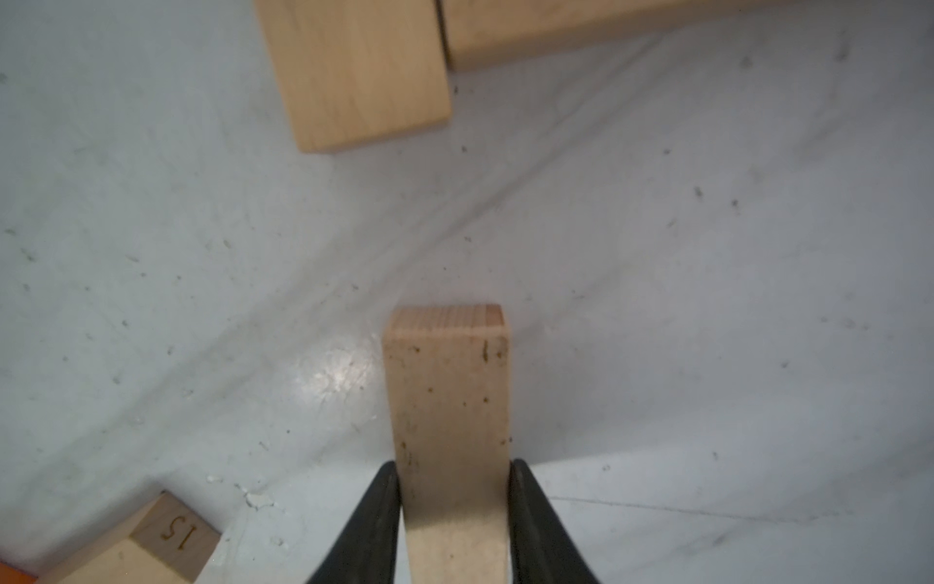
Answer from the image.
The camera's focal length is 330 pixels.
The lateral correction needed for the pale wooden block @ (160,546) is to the left.
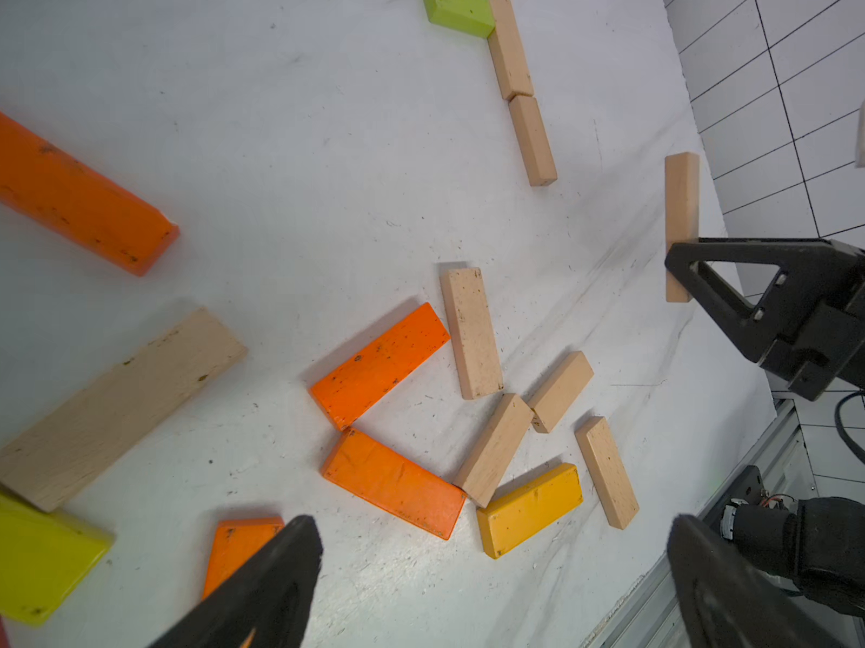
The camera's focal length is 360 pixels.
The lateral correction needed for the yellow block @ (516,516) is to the right.
